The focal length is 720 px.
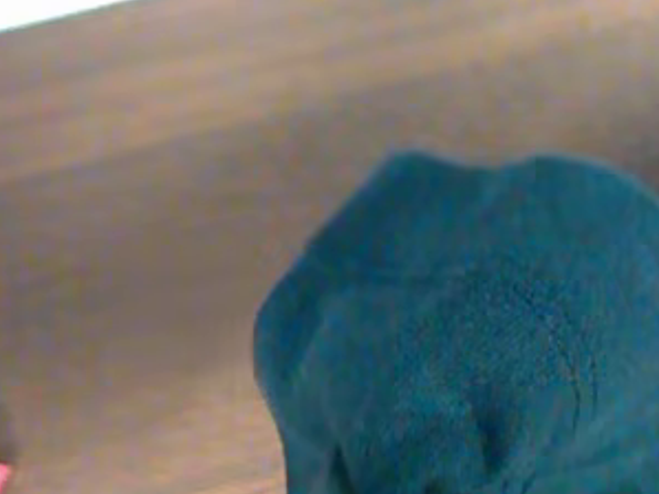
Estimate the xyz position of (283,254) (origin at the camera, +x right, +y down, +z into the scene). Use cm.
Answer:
(-2.8, 0.5, 46.6)

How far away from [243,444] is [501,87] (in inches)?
11.37

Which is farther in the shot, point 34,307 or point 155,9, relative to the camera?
point 155,9

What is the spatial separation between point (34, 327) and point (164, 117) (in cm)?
16.8

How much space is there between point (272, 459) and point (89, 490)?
0.11m

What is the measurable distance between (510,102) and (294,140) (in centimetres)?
15.2

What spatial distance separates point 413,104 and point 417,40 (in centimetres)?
5.7

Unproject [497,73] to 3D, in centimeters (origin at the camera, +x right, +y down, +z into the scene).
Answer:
(11.9, -12.2, 49.3)

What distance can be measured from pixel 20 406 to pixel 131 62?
260mm

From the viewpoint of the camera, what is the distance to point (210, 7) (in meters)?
0.57

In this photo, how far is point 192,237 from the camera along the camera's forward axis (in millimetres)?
484

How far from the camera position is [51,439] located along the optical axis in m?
0.44

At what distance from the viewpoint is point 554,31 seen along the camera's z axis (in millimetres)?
498

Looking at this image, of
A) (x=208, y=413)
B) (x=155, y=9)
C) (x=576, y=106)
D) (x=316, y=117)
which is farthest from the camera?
(x=155, y=9)

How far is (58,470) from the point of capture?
0.44m

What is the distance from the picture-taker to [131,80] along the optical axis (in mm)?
549

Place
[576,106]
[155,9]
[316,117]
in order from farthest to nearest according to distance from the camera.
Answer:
[155,9], [316,117], [576,106]

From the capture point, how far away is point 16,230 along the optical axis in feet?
1.68

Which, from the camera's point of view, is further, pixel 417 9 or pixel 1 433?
pixel 417 9

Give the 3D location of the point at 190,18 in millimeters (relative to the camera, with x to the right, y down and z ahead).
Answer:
(-107, -178, 564)

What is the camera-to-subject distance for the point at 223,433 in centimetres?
42.6

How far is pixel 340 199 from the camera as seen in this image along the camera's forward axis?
1.560 ft

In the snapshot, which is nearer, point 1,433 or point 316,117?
point 1,433
